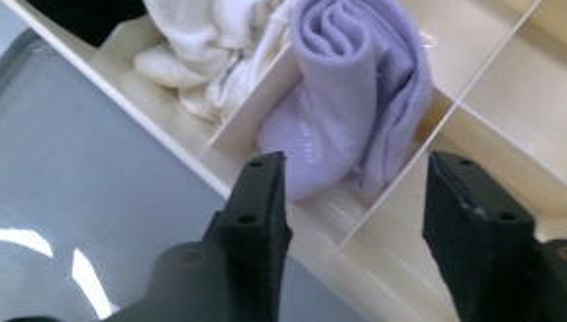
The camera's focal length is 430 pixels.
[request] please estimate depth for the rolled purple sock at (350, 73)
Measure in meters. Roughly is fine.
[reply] 0.12 meters.
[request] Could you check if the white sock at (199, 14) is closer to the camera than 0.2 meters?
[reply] Yes.
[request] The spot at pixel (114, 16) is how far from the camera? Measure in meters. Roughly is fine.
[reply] 0.16 meters.
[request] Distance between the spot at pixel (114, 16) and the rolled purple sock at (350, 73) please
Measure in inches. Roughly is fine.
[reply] 4 inches.
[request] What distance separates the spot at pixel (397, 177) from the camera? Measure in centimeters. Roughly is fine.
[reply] 14 centimeters.
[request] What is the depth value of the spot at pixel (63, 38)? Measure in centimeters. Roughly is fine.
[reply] 14 centimeters.
